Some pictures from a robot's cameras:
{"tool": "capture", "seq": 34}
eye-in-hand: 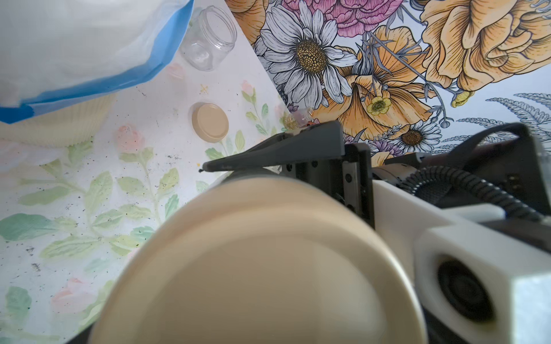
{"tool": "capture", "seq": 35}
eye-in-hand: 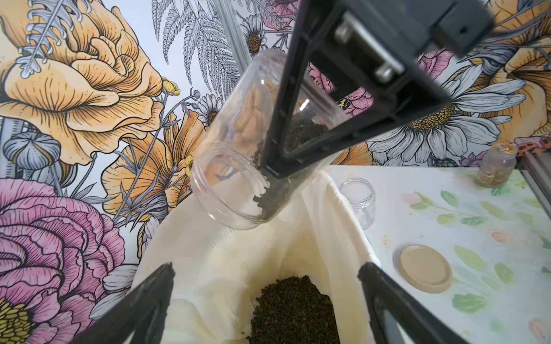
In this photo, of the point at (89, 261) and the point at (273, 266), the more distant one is the point at (273, 266).
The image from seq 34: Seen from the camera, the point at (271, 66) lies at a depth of 68.4 centimetres.
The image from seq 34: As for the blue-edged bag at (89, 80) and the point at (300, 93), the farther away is the point at (300, 93).
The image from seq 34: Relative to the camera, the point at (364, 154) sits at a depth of 12.7 centimetres.
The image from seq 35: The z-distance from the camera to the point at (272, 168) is 10.9 centimetres.
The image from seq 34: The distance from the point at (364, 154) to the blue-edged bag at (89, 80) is 18.6 centimetres.
